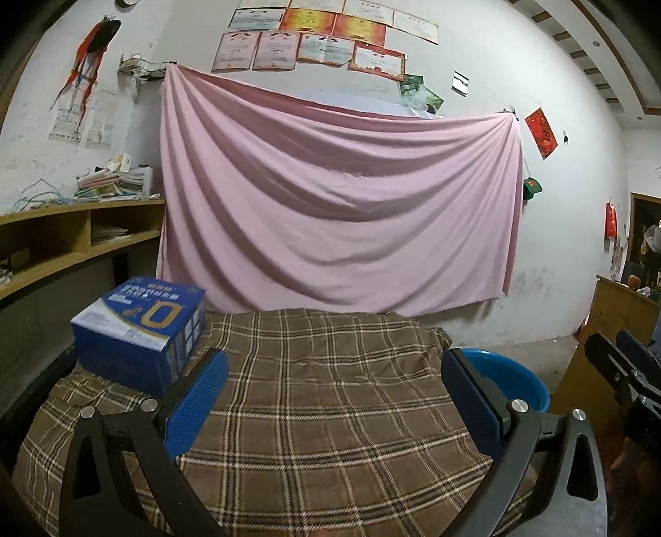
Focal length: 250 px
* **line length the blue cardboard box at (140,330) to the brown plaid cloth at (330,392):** 0.239 m
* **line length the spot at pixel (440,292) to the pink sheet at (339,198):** 0.664 m
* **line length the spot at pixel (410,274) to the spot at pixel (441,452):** 0.982 m
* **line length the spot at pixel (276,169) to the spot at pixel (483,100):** 1.250 m
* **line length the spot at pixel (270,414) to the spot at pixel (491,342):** 1.693 m
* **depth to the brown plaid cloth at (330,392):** 0.291 m
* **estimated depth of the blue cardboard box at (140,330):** 0.221 m
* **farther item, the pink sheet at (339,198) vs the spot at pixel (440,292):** The spot at pixel (440,292)
